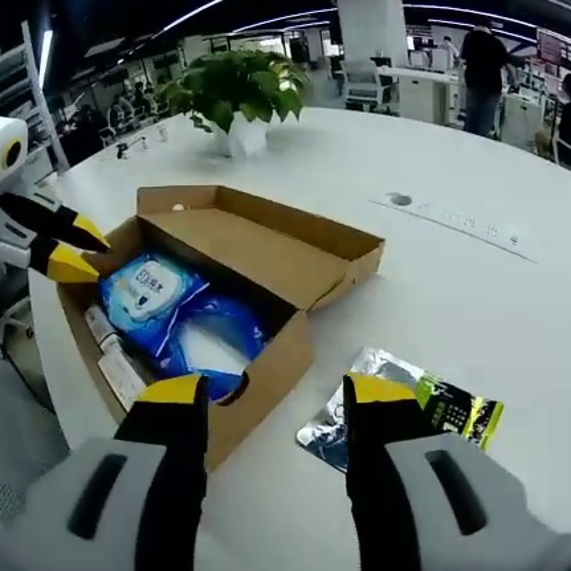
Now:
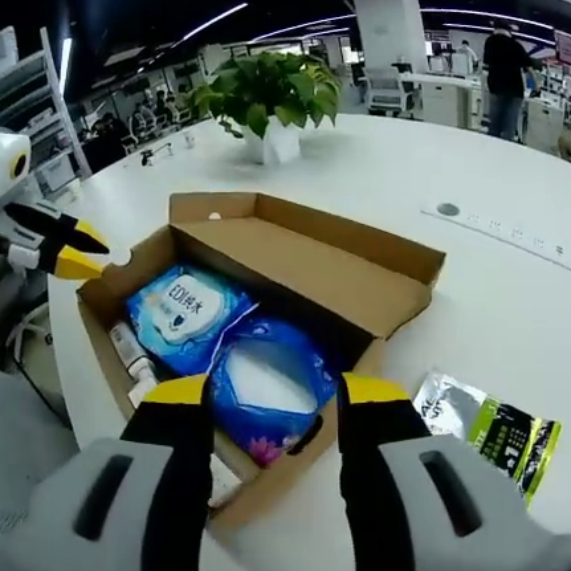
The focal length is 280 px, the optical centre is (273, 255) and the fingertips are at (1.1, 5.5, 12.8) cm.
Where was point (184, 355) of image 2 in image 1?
[146, 330]
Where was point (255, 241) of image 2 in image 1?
[212, 230]
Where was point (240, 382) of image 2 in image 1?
[190, 350]
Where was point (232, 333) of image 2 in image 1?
[186, 308]
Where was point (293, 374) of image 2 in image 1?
[234, 342]
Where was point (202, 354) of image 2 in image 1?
[160, 328]
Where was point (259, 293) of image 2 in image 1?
[209, 274]
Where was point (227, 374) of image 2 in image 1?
[180, 344]
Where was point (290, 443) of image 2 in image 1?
[224, 397]
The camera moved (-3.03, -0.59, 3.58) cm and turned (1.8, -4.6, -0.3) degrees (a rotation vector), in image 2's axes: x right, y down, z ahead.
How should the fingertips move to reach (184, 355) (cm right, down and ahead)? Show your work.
In image 1: (146, 330)
Lens distortion: large, but it has little effect on this depth
Without the rotation = (146, 330) rotated by (-1.8, 4.6, 0.3) degrees = (171, 336)
Disparity in y = 336 − 355 = -19 px
Pixels from centre = 336 − 255 = 81 px
Depth = (focal length × move down − pixels from centre × move ahead) ÷ disparity = (280 × (-0.59) − 81 × 3.58) ÷ (-19) = (-165.2 − 289.98) ÷ (-19) = -455.18 ÷ (-19) = 24.0 cm
Right of the camera ≈ -8.3 cm
Down from the camera ≈ 9.4 cm
From the fingertips = (right, down, depth) − fingertips = (-8.3, 9.4, 24.0) − (1.1, 5.5, 12.8) = (-9.4, 3.9, 11.2) cm
Is that point where the fingertips would close? no
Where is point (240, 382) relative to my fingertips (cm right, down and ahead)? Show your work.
In image 1: (190, 350)
Lens distortion: too large to triangulate
Depth by eye ≈ 19.5 cm
Right of the camera ≈ -2.5 cm
Down from the camera ≈ 9.6 cm
From the fingertips = (right, down, depth) − fingertips = (-2.5, 9.6, 19.5) − (1.1, 5.5, 12.8) = (-3.6, 4.1, 6.7) cm
Is that point where the fingertips would close? no
